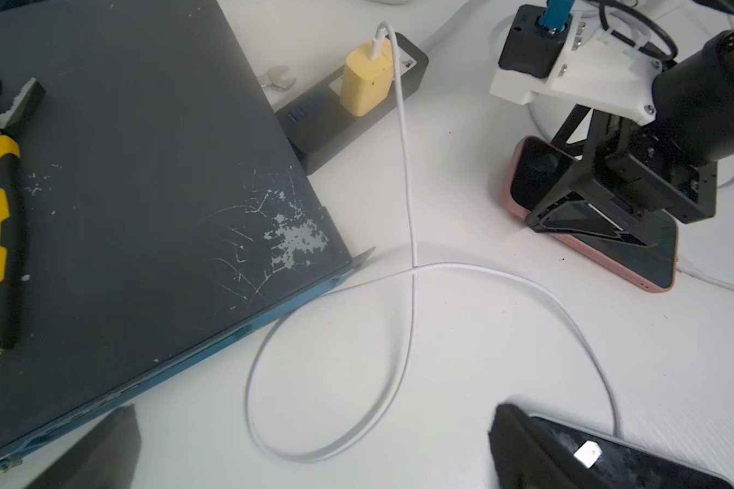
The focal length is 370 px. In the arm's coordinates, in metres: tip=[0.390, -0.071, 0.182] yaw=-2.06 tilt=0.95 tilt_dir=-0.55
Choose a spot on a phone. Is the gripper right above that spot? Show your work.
Phone: at (646, 265)
Spot straight below the gripper: (292, 416)
Gap right in the image ≈ 0.281 m
Gap up in the image ≈ 0.101 m
Image right, in the arm's axes = (cos(yaw), sin(yaw)) = (cos(-2.06), sin(-2.06)) = (-0.470, -0.883)
Image up, in the arm's axes = (-sin(yaw), cos(yaw)) = (0.883, -0.470)
Move = gap right * image right + gap up * image up = 0.281 * (-0.470, -0.883) + 0.101 * (0.883, -0.470) = (-0.043, -0.296) m
Goal = tip + move = (0.390, -0.071) + (-0.043, -0.296) = (0.347, -0.367) m
Distance to move = sqrt((-0.043)^2 + (-0.296)^2) = 0.299 m
Lined up (within 0.02 m)? 0.299 >= 0.02, so no
